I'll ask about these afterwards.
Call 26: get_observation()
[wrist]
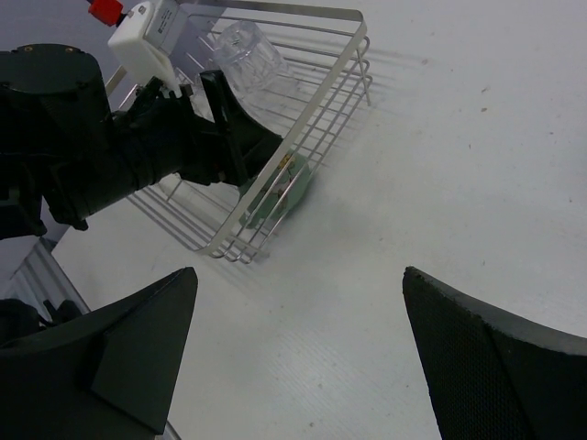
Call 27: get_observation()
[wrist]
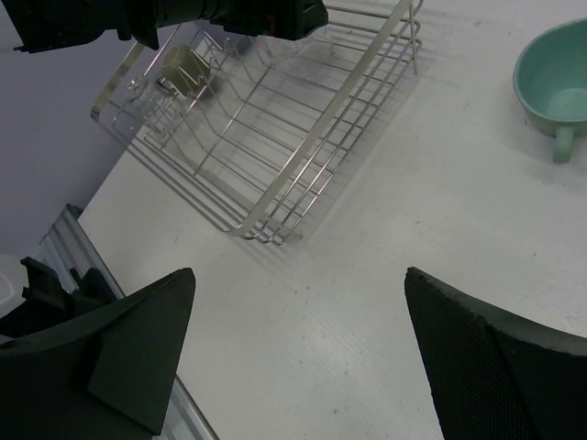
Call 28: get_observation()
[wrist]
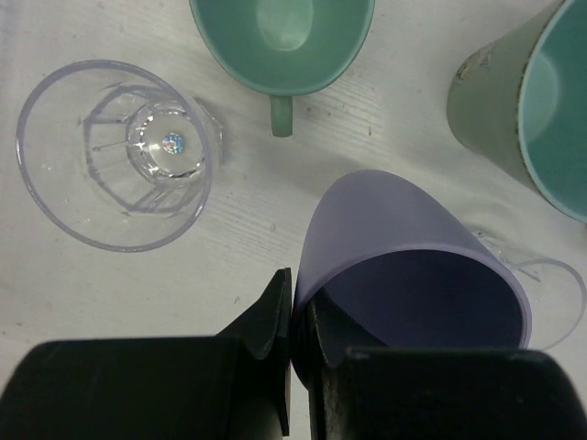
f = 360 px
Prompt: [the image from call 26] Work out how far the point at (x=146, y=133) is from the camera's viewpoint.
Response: Approx. 273 mm

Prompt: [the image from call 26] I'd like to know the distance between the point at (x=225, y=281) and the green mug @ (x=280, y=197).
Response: Approx. 135 mm

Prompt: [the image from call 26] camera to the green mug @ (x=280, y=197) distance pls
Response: Approx. 402 mm

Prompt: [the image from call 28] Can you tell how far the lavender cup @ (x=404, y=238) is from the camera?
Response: Approx. 100 mm

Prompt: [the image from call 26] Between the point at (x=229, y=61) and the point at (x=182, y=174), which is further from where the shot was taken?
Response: The point at (x=229, y=61)

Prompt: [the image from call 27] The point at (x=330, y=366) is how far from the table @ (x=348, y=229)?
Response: Approx. 139 mm

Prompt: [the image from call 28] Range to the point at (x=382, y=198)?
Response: Approx. 137 mm

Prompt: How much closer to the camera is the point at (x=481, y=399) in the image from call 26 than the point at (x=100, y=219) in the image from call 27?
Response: 547 mm

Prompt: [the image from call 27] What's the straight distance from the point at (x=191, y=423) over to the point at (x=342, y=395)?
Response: Approx. 180 mm

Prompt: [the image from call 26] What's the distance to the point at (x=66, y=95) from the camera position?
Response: Approx. 207 mm

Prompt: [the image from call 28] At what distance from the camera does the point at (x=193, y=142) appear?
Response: Approx. 237 mm

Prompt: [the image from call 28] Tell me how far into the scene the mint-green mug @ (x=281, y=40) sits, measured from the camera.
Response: Approx. 219 mm

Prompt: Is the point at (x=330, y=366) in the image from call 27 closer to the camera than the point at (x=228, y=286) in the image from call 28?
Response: No

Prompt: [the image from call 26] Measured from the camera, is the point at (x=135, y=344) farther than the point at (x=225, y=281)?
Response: No

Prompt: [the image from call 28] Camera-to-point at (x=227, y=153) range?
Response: Approx. 241 mm

